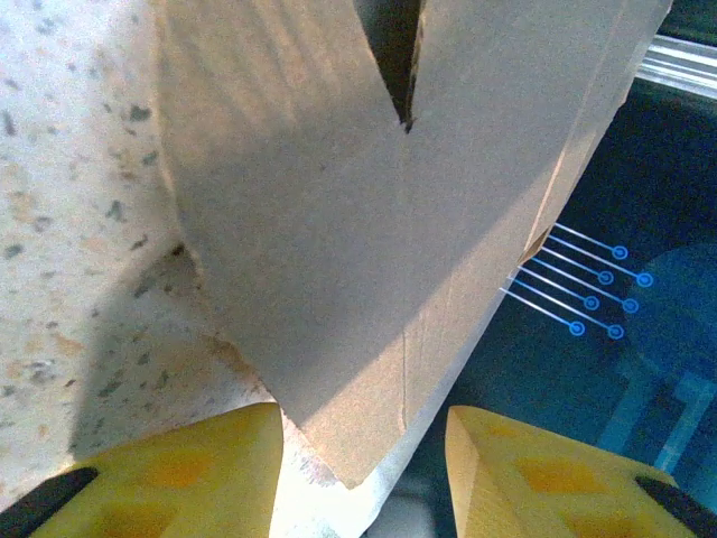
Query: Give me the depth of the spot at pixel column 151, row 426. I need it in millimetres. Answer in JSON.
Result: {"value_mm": 75}
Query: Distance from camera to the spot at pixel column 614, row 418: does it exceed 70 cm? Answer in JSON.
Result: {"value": false}
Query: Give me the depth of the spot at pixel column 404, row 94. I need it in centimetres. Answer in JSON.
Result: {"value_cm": 8.2}
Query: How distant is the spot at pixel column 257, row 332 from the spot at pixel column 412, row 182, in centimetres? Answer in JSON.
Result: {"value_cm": 4.8}
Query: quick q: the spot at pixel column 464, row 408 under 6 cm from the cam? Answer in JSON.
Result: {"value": false}
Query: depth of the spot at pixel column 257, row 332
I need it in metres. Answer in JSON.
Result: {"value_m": 0.080}
